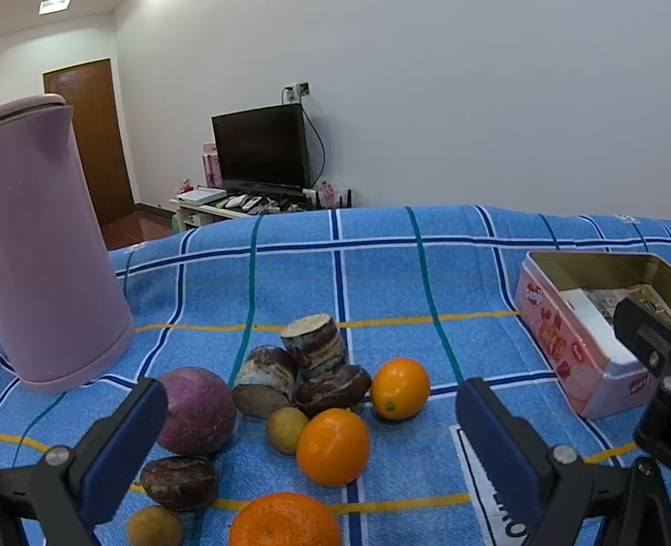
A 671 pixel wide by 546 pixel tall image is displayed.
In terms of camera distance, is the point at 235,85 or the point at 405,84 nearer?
the point at 405,84

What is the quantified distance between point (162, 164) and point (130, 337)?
3.380m

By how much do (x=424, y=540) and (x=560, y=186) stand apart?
131.5 centimetres

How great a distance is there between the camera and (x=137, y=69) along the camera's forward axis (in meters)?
2.781

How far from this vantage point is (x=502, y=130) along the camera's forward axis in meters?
1.140

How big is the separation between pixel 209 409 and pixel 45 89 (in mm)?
4578

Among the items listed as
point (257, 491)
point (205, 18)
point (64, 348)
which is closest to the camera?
point (257, 491)

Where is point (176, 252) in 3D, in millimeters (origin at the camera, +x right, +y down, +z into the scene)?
(-165, -22, 334)

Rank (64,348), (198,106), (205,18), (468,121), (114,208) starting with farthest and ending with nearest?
1. (114,208)
2. (198,106)
3. (205,18)
4. (468,121)
5. (64,348)

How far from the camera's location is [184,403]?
0.495 ft

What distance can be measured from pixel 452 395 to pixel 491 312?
109 mm

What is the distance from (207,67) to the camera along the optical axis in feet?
6.809

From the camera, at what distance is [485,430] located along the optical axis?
0.085 m

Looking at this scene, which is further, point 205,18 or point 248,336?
point 205,18

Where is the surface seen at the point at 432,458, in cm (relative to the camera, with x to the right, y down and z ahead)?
(5.4, 10.0, 16.5)

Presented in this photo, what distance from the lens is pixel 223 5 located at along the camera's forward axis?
173.3 centimetres

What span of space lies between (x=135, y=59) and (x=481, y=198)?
3661 mm

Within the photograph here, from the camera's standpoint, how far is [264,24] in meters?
1.618

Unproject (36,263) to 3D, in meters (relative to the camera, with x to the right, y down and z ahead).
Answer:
(-0.215, -0.008, 0.182)

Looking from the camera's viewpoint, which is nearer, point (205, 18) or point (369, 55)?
point (369, 55)

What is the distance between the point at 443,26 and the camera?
1.088 meters

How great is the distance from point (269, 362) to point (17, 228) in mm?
205

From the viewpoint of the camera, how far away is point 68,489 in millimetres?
49
